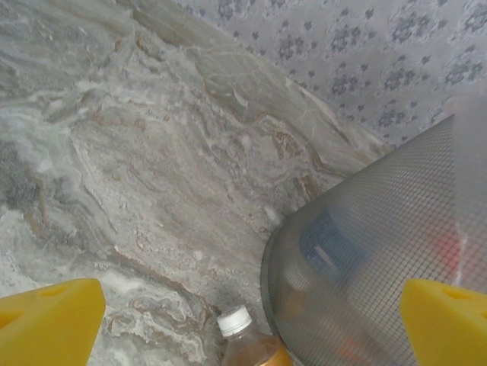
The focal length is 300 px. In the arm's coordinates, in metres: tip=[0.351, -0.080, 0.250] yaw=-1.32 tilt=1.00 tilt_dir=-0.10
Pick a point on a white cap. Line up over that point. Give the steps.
White cap: pixel (236, 319)
Where the gripper would land: (132, 319)
Error right in the image ≈ 0.085 m
Error up in the image ≈ 0.001 m
Image right, in the arm's axes = (cos(yaw), sin(yaw)) = (cos(-1.32), sin(-1.32)) = (0.248, -0.969)
Image up, in the arm's axes = (-sin(yaw), cos(yaw)) = (0.969, 0.248)
Move = error right * image right + error up * image up = 0.085 * (0.248, -0.969) + 0.001 * (0.969, 0.248) = (0.022, -0.082) m
Goal = tip + move = (0.351, -0.080) + (0.022, -0.082) = (0.373, -0.162) m
Length of the move = sqrt(0.022^2 + (-0.082)^2) = 0.085 m
Lined up before the move (within 0.02 m)? 0.085 >= 0.02, so no
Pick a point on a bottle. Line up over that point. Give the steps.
Bottle: pixel (251, 347)
Where the gripper would land: (132, 319)
Error right in the image ≈ 0.101 m
Error up in the image ≈ -0.023 m
Image right, in the arm's axes = (cos(yaw), sin(yaw)) = (cos(-1.32), sin(-1.32)) = (0.248, -0.969)
Image up, in the arm's axes = (-sin(yaw), cos(yaw)) = (0.969, 0.248)
Move = error right * image right + error up * image up = 0.101 * (0.248, -0.969) + (-0.023) * (0.969, 0.248) = (0.003, -0.104) m
Goal = tip + move = (0.351, -0.080) + (0.003, -0.104) = (0.354, -0.184) m
Length of the move = sqrt(0.003^2 + (-0.104)^2) = 0.104 m
Lined up before the move (within 0.02 m)? 0.104 >= 0.02, so no
